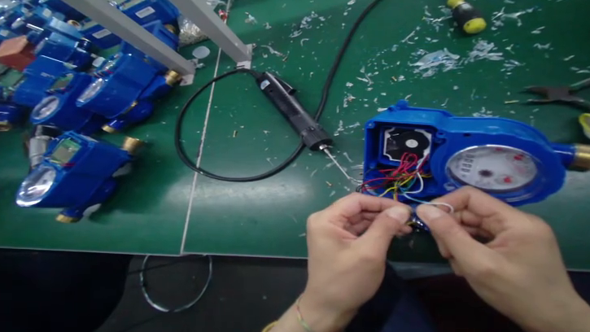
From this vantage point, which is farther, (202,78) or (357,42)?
(202,78)

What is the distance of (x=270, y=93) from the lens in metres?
0.364

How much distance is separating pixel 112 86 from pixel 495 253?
545 mm

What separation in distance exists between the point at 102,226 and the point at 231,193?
0.788 ft

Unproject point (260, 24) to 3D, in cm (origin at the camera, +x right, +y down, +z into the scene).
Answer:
(-7.2, -38.6, 46.6)

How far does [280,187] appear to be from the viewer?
14.09 inches

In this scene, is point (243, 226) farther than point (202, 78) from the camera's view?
No

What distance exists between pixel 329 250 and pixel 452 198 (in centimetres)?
10.7

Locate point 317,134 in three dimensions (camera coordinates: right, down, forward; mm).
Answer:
(29, -54, 324)

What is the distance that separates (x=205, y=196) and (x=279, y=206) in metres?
0.122

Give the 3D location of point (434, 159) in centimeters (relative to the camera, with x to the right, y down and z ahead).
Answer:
(11.9, -0.8, 22.3)

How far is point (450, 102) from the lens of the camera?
309mm

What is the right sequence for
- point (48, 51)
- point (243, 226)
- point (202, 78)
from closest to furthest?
1. point (243, 226)
2. point (202, 78)
3. point (48, 51)

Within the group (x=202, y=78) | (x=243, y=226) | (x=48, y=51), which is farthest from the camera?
(x=48, y=51)

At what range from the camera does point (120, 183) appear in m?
0.469

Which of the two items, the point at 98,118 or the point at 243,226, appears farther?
the point at 98,118

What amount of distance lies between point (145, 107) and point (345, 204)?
434mm

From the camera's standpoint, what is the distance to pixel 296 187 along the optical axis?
0.350m

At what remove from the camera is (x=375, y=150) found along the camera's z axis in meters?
0.255

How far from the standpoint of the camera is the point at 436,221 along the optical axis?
204mm

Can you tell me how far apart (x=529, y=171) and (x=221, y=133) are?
37.8 cm

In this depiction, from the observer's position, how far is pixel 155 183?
0.438m

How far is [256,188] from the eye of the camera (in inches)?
14.62
